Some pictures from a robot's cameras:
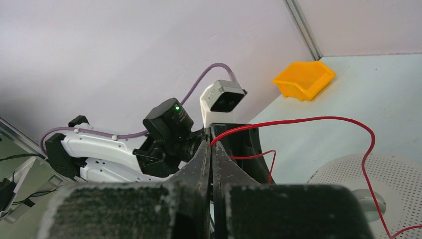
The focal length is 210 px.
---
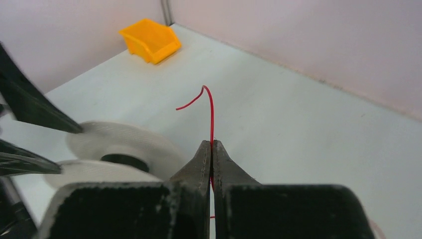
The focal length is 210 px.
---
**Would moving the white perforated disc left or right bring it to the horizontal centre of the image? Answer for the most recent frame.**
right

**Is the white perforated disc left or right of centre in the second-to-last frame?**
right

